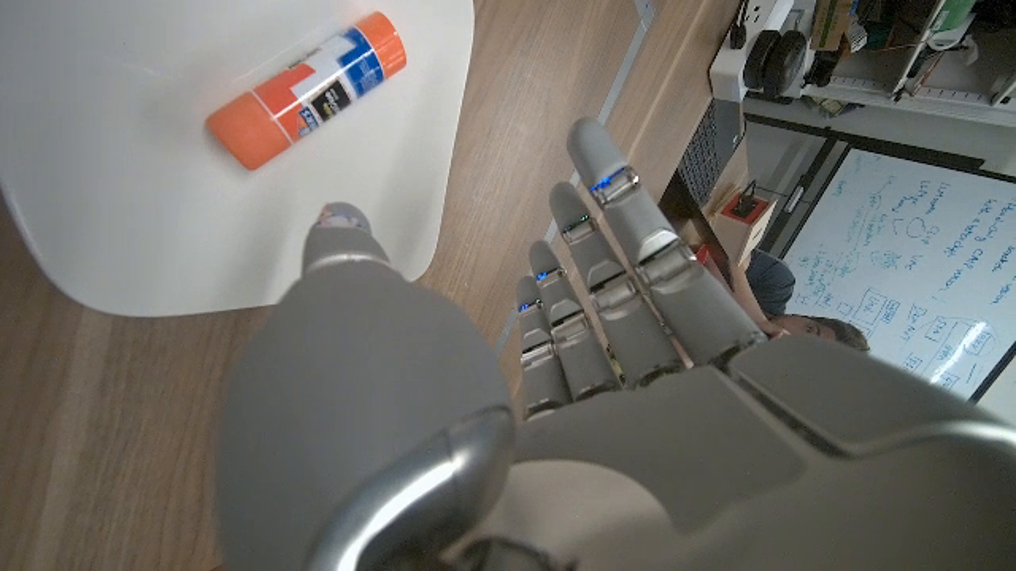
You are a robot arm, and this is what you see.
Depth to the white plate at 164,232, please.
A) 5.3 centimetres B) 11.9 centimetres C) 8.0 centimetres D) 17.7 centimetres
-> D
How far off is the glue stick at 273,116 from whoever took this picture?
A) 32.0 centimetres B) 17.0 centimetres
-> B
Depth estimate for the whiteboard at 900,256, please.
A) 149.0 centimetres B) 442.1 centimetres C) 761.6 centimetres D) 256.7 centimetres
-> A
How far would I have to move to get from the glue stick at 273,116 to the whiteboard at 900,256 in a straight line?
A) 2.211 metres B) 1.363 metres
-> A
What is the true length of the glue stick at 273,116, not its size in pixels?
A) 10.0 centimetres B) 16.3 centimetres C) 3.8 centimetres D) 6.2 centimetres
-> A
